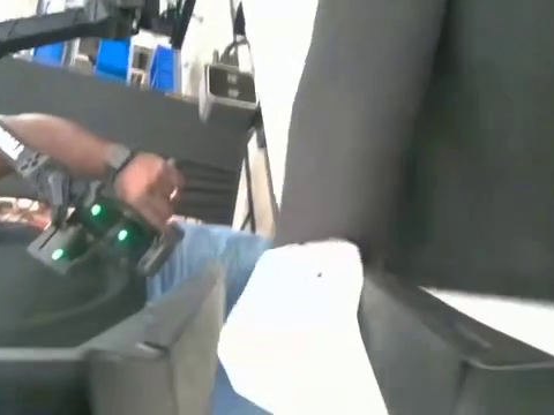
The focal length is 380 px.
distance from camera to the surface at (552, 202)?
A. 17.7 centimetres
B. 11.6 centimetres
B
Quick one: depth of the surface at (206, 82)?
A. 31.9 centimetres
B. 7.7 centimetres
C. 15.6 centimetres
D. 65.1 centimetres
A
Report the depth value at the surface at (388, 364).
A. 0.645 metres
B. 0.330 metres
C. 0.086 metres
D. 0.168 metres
C
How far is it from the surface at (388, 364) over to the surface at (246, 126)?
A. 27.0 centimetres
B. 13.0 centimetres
A
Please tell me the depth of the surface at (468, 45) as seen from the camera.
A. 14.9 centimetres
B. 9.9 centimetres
A
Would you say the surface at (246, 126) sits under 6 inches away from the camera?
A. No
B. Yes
A
